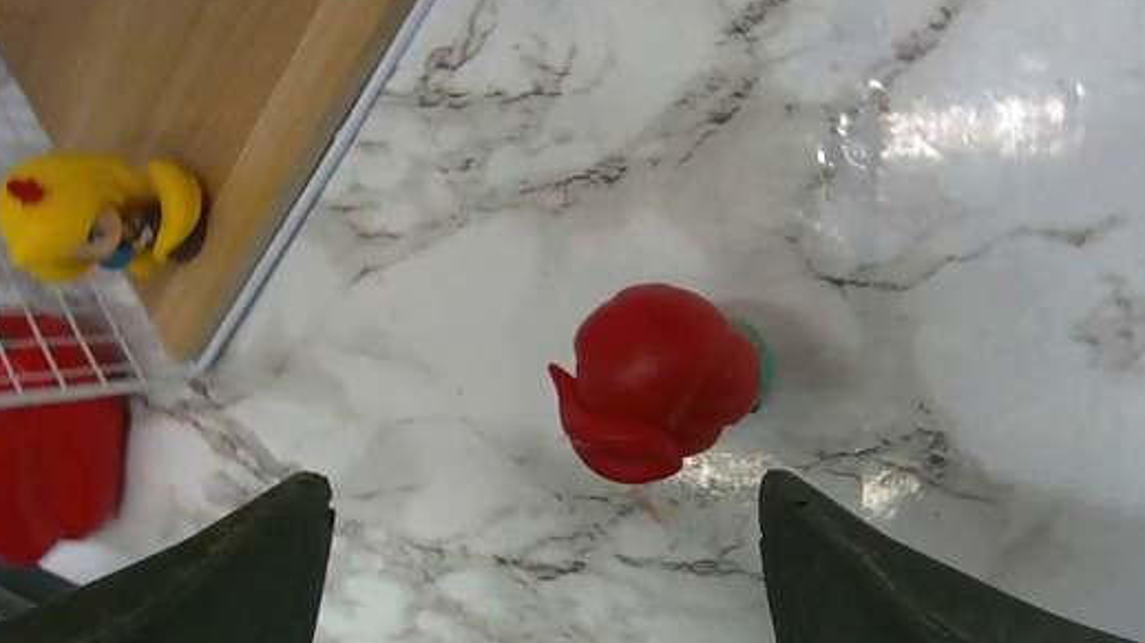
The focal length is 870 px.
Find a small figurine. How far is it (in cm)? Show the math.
Position in the image: (74, 211)
Endpoints: (97, 155), (105, 265)
Size in the image = √((105 - 97)² + (265 - 155)²) = 110 px
Physical size ≈ 3.2 cm
Depth = focal length · physical size / size in the image = 870 · 3.2 / 110 = 25.3 cm
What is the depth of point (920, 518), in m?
0.18
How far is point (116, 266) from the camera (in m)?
0.27
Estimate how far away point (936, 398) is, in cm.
17.1
